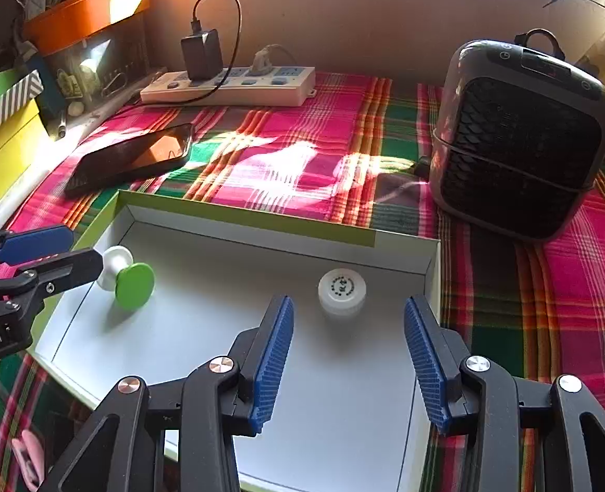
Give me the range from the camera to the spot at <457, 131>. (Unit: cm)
17.4 cm
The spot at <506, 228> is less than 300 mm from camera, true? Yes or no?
yes
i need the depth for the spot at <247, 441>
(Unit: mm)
145 mm
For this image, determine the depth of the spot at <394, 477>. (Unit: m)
0.125 m
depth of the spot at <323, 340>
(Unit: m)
0.178 m
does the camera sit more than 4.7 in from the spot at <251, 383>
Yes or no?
no
